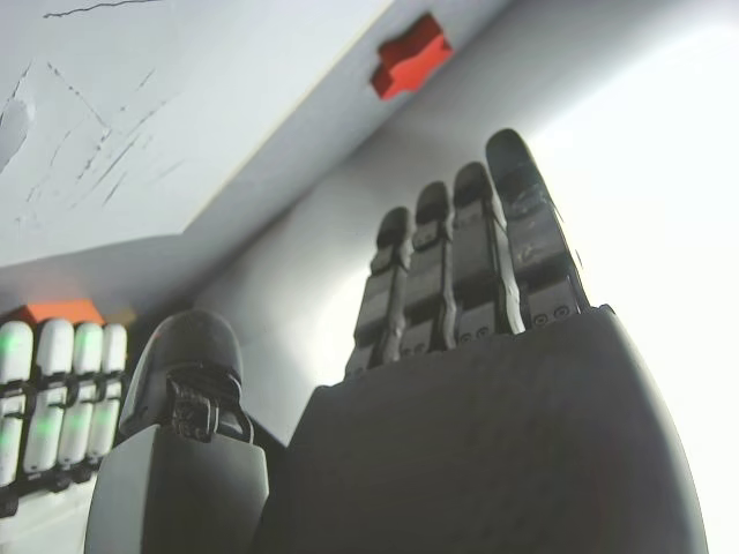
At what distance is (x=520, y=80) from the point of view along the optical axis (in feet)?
1.016

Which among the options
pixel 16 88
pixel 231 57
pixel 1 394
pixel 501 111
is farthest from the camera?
pixel 501 111

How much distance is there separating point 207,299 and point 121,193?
35.5cm

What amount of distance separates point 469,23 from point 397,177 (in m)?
0.140

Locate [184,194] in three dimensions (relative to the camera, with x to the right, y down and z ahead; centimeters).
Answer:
(-13.6, -6.5, 24.5)

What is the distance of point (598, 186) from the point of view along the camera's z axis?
31.5cm

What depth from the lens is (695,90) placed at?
0.887 feet

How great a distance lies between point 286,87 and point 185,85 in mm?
63

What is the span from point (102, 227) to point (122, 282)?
5.01 inches

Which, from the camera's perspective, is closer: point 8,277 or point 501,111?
point 8,277

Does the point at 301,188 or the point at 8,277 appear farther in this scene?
the point at 301,188

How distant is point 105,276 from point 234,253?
0.180m

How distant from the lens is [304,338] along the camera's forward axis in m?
0.461

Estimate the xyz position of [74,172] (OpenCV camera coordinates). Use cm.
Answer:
(-14.2, -5.4, 16.5)

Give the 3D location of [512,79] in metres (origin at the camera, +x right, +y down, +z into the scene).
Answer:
(0.096, -0.177, 0.312)

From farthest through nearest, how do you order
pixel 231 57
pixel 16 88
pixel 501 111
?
pixel 501 111 > pixel 231 57 > pixel 16 88

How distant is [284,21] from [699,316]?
363 millimetres

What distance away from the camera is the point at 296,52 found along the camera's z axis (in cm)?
18.5

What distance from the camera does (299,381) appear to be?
473 millimetres

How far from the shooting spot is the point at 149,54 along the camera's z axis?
134 millimetres

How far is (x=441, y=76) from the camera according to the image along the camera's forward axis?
0.334 metres

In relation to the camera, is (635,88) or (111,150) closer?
(111,150)

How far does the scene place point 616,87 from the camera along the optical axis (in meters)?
0.287
